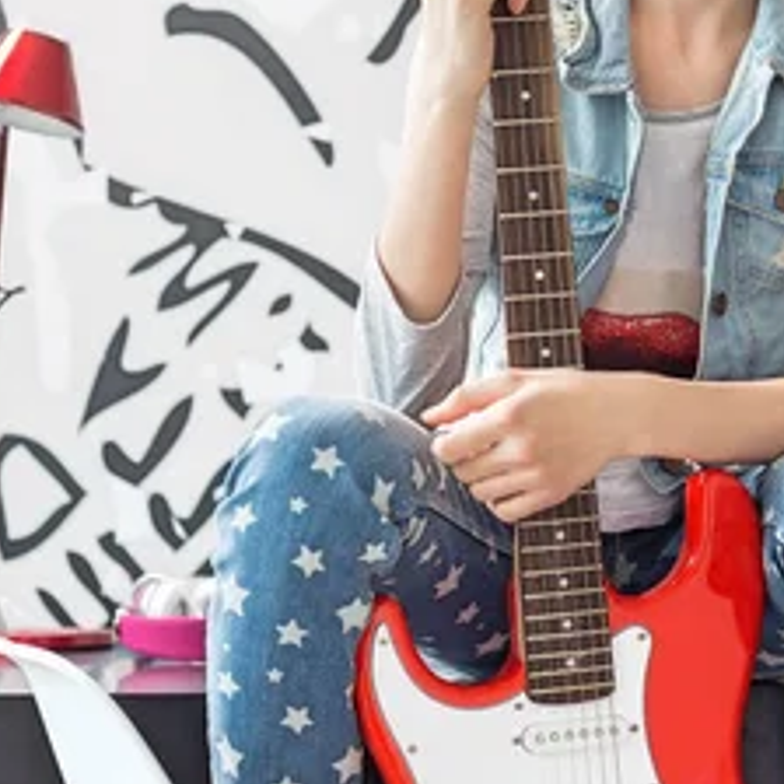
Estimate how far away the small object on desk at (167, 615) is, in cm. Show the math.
Edge pixels: (114, 621), (206, 621)
True size ≈ 6.9 cm
Apparent size = 206 - 114 = 92 px
Focal length ≈ 2430 px
Distance from the camera = focal length × true size / apparent size = 2430 × 6.9 / 92 = 182.2 cm
